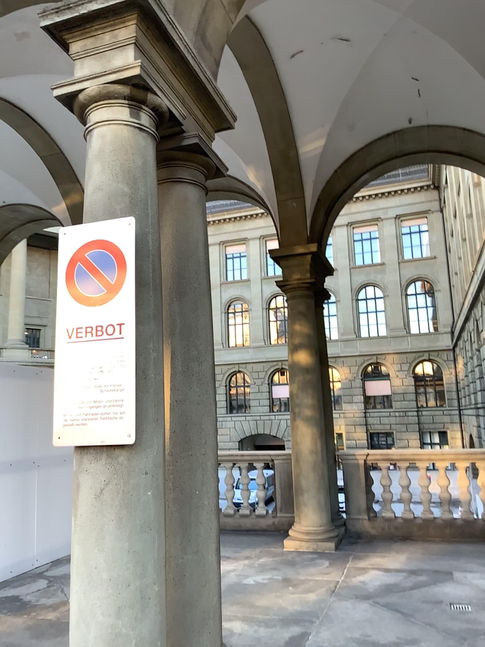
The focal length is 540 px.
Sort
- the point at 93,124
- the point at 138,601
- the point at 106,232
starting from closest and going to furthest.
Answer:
the point at 138,601 < the point at 106,232 < the point at 93,124

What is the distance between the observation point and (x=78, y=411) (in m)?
2.32

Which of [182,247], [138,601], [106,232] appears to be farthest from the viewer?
[182,247]

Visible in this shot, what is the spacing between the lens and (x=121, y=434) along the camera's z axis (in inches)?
90.6

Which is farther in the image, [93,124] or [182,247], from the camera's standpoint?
[182,247]

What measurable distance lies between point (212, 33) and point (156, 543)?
3.13 meters

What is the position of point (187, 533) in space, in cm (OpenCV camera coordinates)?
(-30, 117, 291)

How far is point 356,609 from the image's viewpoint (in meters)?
4.04

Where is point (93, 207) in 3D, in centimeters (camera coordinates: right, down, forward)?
(-71, -53, 258)

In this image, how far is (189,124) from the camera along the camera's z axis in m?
3.05

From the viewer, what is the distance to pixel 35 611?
417 cm

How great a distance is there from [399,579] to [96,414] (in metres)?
3.47

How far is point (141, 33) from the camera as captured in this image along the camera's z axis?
2680mm

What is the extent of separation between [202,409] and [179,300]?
2.08 ft

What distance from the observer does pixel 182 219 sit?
318cm

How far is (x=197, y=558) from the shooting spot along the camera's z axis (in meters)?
2.89

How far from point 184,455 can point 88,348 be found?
929 millimetres

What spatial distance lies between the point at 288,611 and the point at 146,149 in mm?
3477

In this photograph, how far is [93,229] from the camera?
8.23ft

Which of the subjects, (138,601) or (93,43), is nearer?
(138,601)

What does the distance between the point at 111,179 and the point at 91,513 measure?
1.53 meters

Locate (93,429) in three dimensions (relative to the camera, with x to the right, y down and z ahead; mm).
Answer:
(-633, 484, 2301)
